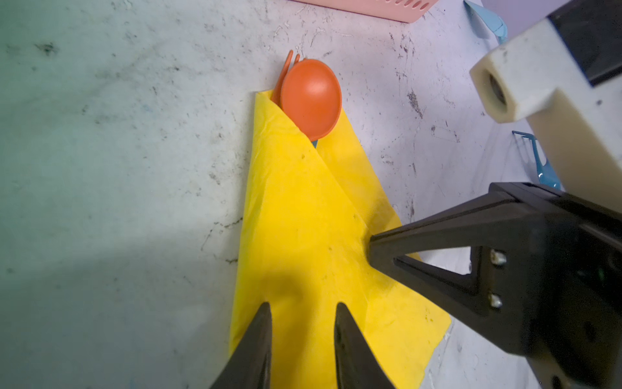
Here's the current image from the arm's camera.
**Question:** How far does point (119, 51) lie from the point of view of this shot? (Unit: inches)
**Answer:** Point (119, 51) sits about 4.2 in away.

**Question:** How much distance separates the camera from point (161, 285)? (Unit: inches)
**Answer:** Roughly 3.7 in from the viewpoint.

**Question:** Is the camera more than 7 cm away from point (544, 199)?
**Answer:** Yes

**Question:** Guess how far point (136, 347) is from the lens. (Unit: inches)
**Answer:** Estimated at 3.4 in.

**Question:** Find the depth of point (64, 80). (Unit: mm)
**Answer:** It's 93 mm away.

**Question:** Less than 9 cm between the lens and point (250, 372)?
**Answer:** Yes

